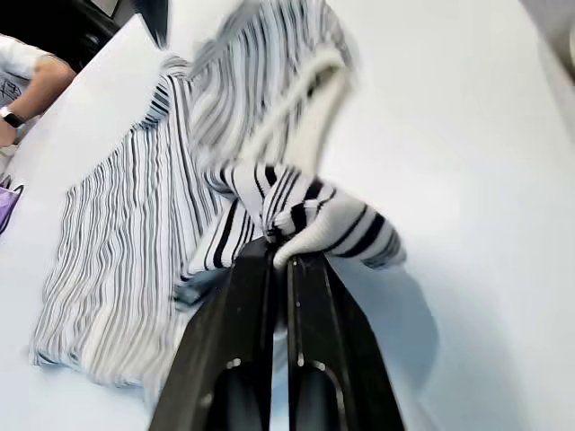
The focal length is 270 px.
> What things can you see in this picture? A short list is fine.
Striped cloth, black gripper, white table, part of a person's arm with a watch
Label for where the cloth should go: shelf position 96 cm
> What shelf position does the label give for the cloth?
96 cm
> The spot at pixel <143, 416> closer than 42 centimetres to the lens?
yep
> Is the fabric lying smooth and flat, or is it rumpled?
The fabric is rumpled, with part of it bunched up at the gripper.
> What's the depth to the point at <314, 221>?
7.8 centimetres
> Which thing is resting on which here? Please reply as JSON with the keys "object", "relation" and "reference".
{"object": "striped cloth", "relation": "on", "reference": "white table"}
